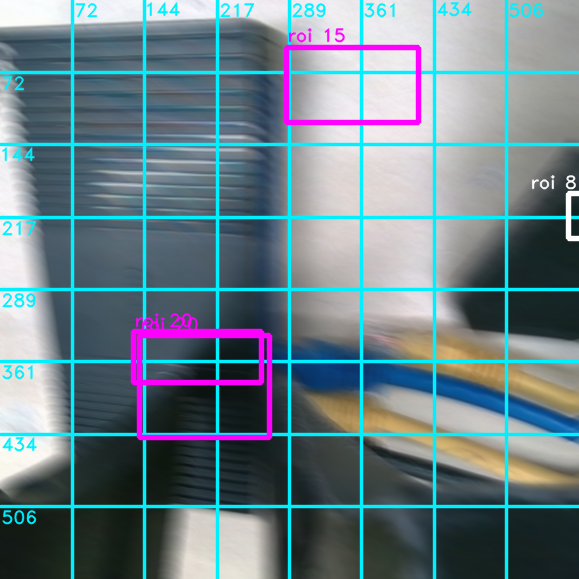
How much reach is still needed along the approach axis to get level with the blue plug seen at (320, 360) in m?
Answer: 0.005
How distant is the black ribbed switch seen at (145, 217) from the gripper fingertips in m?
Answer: 0.051
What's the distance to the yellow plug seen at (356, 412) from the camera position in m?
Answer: 0.154
